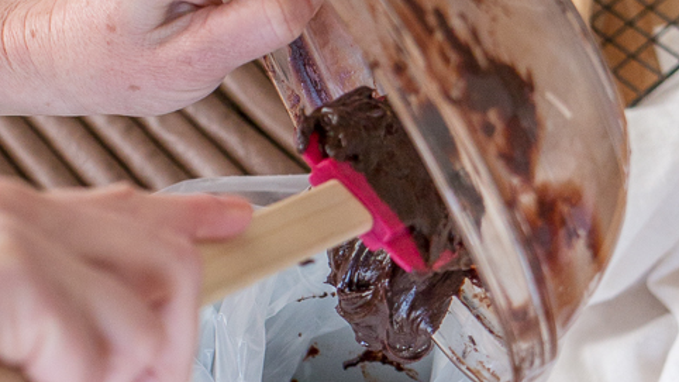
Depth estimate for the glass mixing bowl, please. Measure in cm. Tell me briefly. Its depth is about 47.9 cm.
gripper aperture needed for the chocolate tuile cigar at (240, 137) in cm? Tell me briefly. 2.1 cm or so.
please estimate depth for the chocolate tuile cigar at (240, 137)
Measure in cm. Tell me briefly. 83.7 cm.
